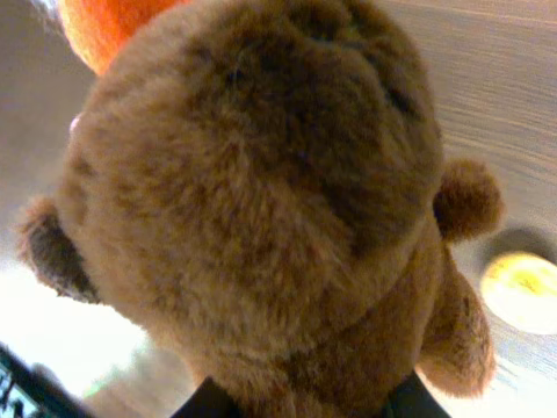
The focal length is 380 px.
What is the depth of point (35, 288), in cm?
55.8
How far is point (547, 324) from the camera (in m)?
0.265
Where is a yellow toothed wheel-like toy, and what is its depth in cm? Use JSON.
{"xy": [529, 289], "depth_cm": 26.5}
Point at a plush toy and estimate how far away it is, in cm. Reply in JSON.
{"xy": [253, 216], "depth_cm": 6.3}
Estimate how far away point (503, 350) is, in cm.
29.5
